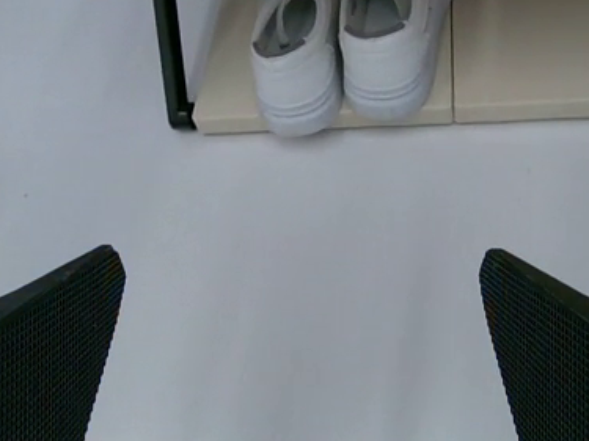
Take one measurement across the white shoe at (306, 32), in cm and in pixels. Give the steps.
True size ~ 6.2 cm
Edges: (255, 31), (335, 34)
Apparent size = sqrt((335 - 255)**2 + (34 - 31)**2) = 80 px
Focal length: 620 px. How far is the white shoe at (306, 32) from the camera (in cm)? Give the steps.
Distance = focal length * true size / apparent size = 620 * 6.2 / 80 = 48.0 cm
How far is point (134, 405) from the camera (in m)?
0.460
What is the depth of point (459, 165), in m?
0.492
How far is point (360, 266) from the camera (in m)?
0.471
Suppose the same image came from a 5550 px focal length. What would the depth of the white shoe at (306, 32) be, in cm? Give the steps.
Distance = focal length * true size / apparent size = 5550 * 6.2 / 80 = 430.1 cm
